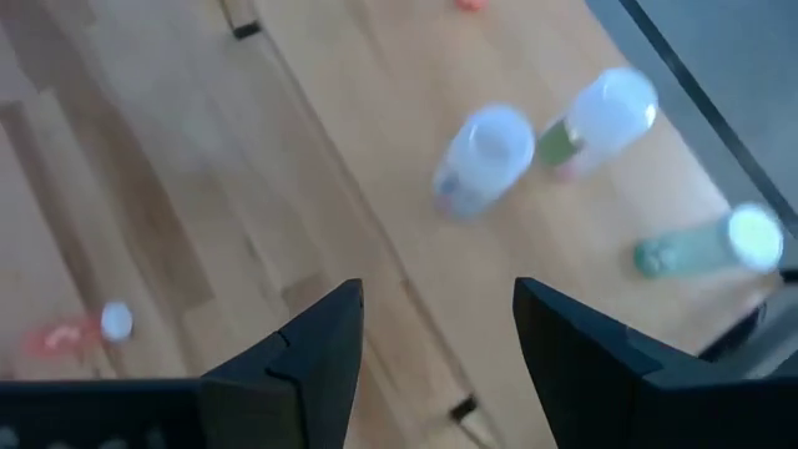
The white-capped bottle at [486, 161] lies to the gripper's right.
To be in line with the white cap at [754, 228], the fingertips should slide 140 mm to the right.
The gripper's vertical error to the white-capped bottle at [486, 161], expressed in its own frame, is 22 mm up.
